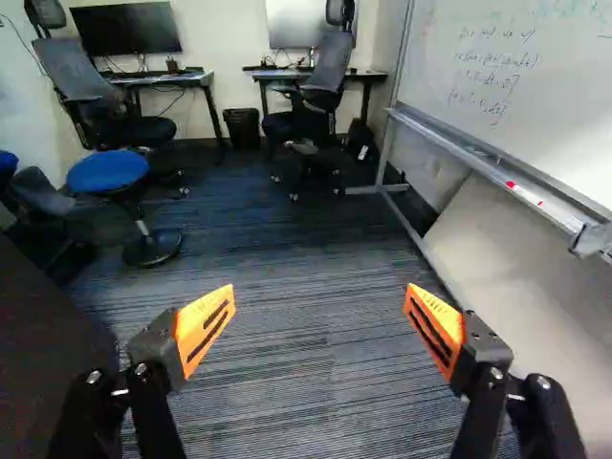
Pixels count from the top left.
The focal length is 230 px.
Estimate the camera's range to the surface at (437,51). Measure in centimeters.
about 101.6cm

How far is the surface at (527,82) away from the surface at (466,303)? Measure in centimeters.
about 90.1cm

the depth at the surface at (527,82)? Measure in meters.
about 0.650m

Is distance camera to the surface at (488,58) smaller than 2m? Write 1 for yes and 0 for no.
1

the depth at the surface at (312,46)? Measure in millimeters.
about 2233mm

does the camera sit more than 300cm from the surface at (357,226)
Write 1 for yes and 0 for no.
0

